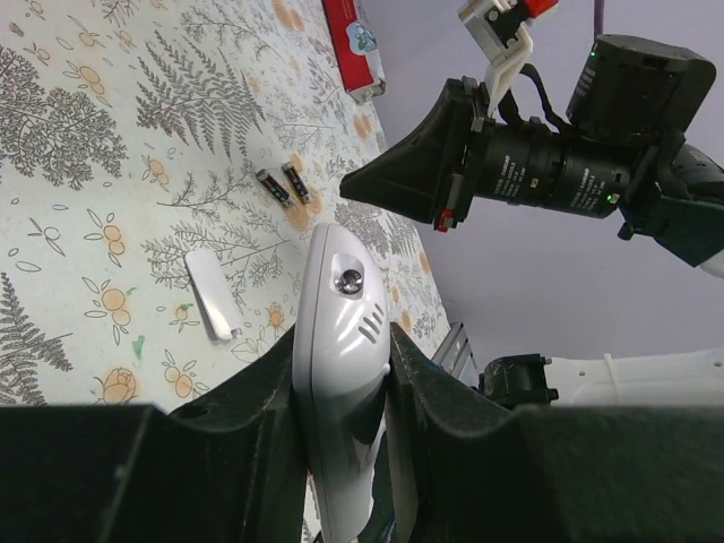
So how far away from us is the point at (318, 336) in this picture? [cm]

I'd estimate 9.5 cm.

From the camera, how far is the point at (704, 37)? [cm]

It's roughly 59.6 cm from the lens.

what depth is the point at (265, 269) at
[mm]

344 mm from the camera.

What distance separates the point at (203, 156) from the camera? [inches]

12.5 in.

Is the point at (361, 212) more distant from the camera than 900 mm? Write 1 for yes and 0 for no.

0

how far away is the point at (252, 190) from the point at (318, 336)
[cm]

Roughly 28.7 cm.

